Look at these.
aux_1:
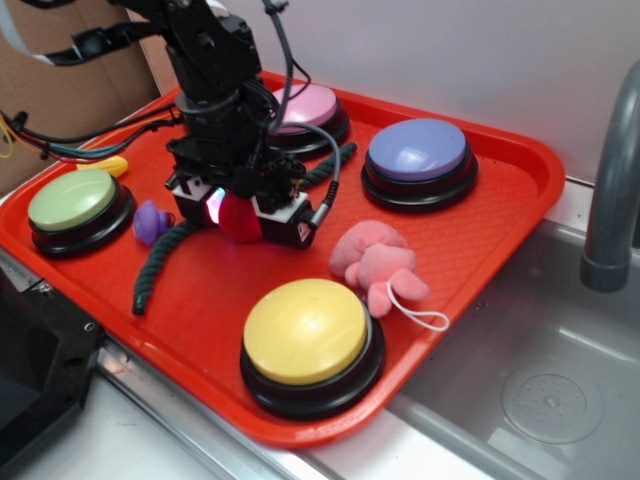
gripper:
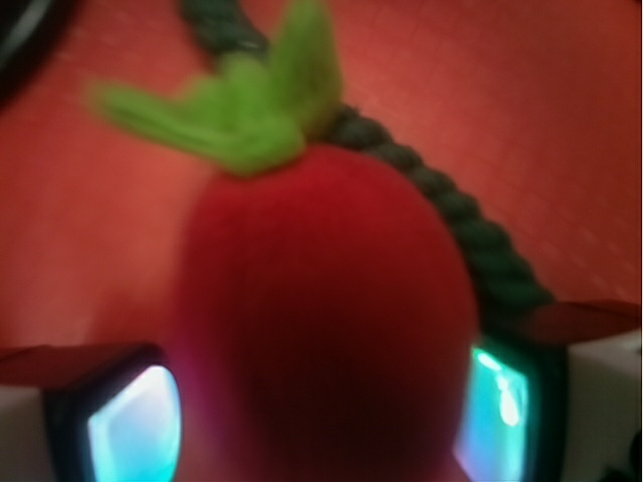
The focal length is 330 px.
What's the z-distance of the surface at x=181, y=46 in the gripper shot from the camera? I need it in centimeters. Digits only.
7.8
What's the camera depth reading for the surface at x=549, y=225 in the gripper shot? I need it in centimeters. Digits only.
8.1
